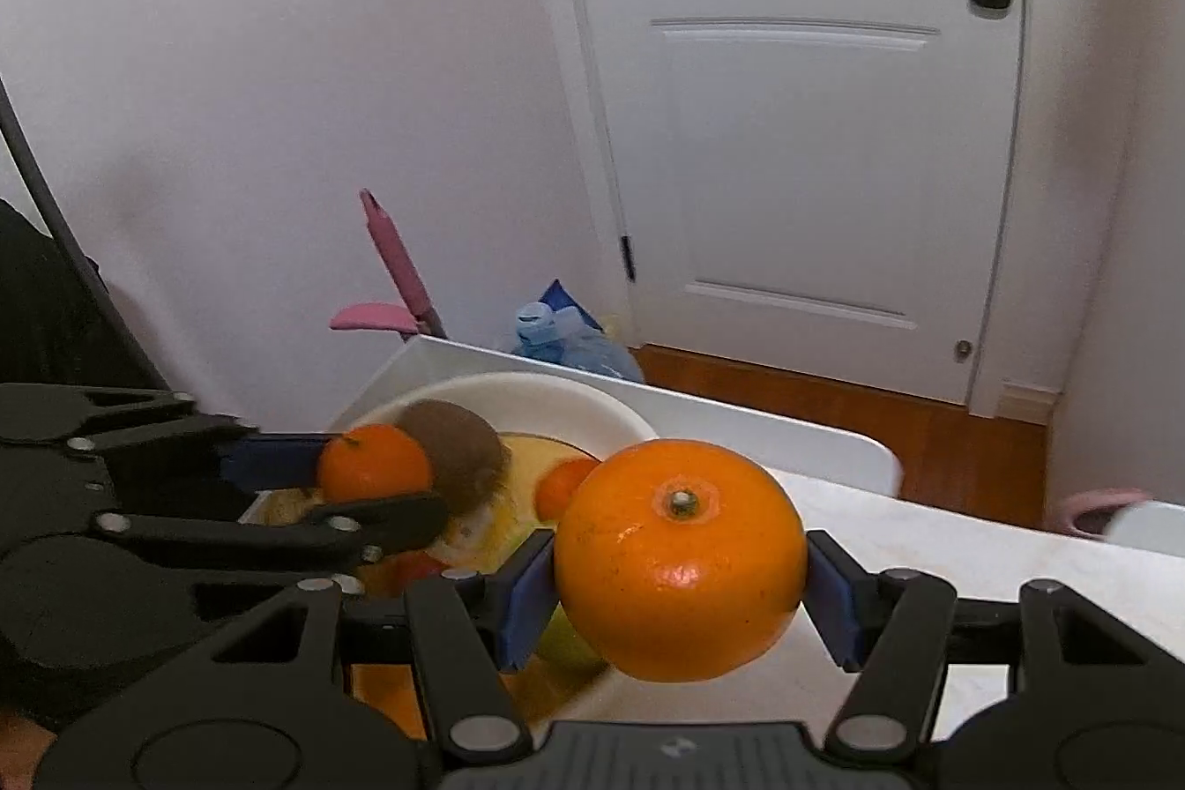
Give your best guess for how wide the large orange near column 678, row 547 is. Round it. Spell it out.
Answer: five centimetres
Which is nearer in depth, the large orange near column 678, row 547 or the smaller orange fruit near column 365, row 463?
Answer: the large orange
